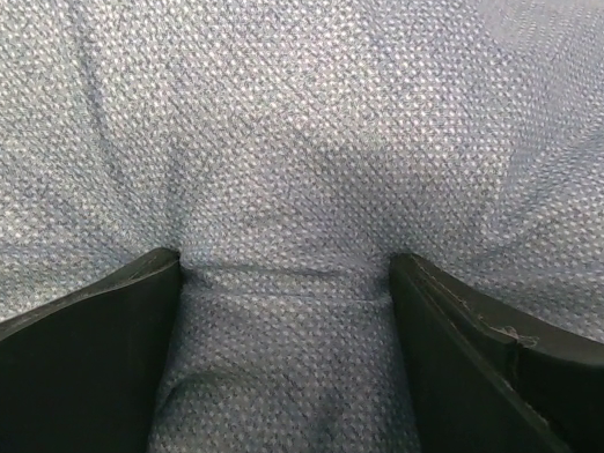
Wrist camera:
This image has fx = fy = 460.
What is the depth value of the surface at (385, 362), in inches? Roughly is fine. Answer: It's roughly 5 inches from the lens.
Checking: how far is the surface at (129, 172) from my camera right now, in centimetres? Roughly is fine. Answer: Close to 13 centimetres.
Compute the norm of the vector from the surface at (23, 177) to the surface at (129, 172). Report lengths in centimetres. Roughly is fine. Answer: About 3 centimetres, straight-line.
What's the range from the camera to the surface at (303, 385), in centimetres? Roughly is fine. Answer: Somewhere near 12 centimetres.
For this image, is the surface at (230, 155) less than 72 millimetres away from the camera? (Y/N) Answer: N
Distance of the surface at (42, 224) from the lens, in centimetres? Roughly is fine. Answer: Looks like 14 centimetres.
